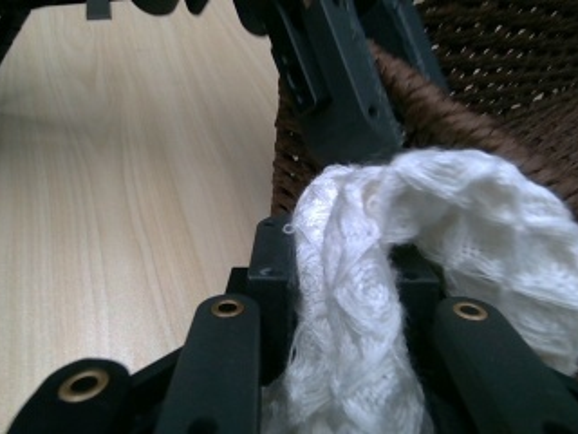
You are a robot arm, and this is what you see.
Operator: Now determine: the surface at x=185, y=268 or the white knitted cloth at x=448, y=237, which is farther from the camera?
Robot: surface at x=185, y=268
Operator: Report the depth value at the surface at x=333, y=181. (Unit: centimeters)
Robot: 8.7
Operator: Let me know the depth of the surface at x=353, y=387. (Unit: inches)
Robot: 2.7
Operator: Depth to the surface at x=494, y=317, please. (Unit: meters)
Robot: 0.068
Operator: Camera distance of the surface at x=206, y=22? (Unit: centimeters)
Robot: 36.6
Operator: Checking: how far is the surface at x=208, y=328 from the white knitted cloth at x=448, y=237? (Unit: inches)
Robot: 2.0
